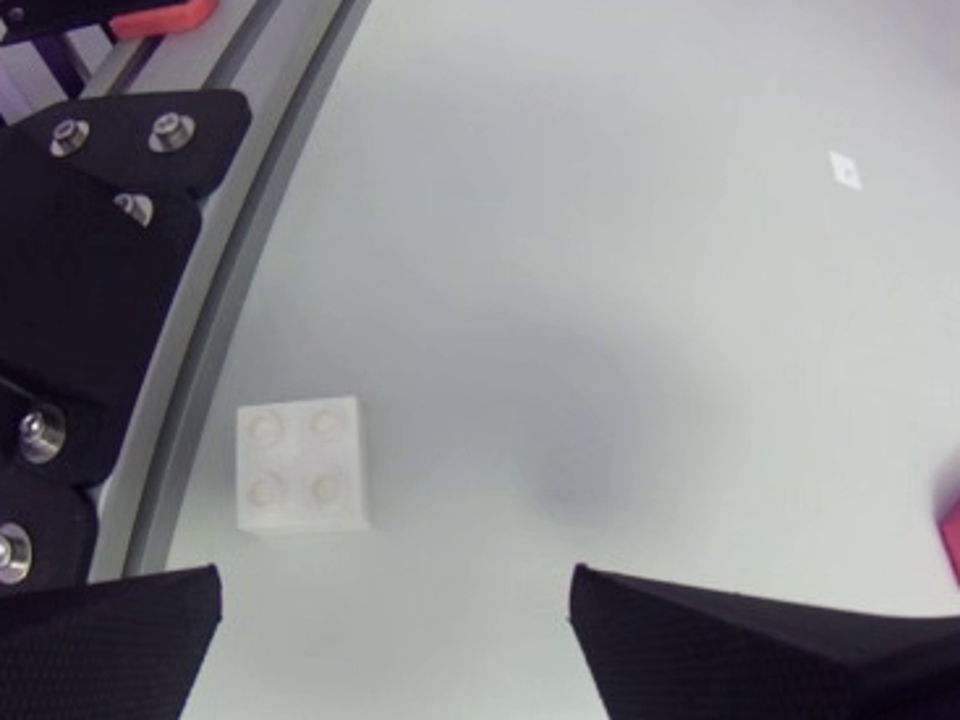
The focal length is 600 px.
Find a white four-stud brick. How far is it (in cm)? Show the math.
Location: (302, 464)
Edges: (293, 402), (302, 533)
Span in pixels = sqrt((302 - 293)^2 + (533 - 402)^2) = 131 px
Real span ≈ 3.3 cm
Depth = focal length * real span / span in pixels = 600 * 3.3 / 131 = 15.1 cm
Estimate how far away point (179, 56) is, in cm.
16.5
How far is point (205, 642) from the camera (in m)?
0.096
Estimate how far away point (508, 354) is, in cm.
17.0
